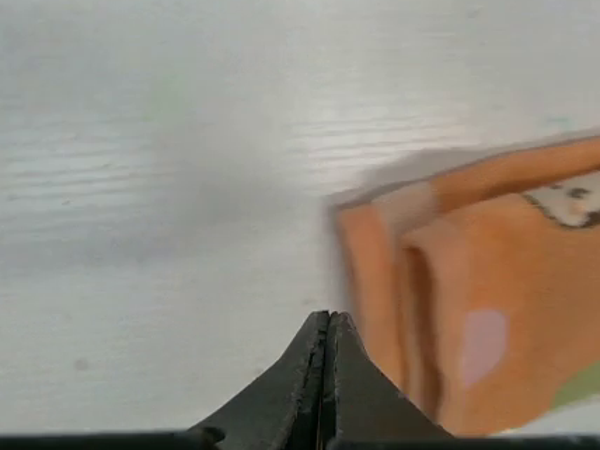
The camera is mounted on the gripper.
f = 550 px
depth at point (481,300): 18 centimetres
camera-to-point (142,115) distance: 18 centimetres
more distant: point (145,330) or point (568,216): point (145,330)
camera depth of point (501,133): 20 centimetres
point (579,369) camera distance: 20 centimetres
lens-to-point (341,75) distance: 18 centimetres
